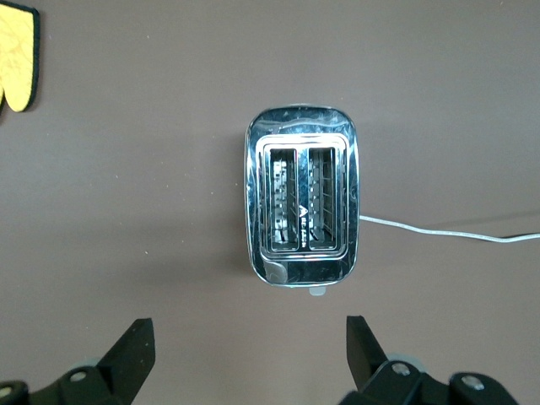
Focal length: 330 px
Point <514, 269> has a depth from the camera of 0.642 m.
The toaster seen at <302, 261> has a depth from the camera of 0.452 m.
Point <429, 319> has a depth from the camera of 0.650 m.
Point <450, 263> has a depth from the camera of 0.640 m.
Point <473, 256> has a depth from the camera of 0.639 m.
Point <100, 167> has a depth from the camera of 0.612 m.
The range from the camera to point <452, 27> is 0.594 m.
